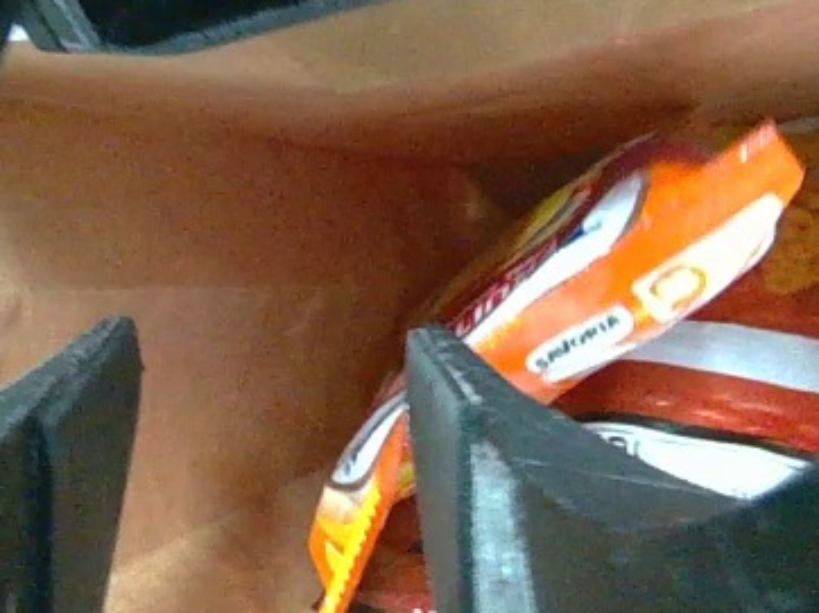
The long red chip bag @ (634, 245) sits 2.7 inches from the gripper's fingertips.
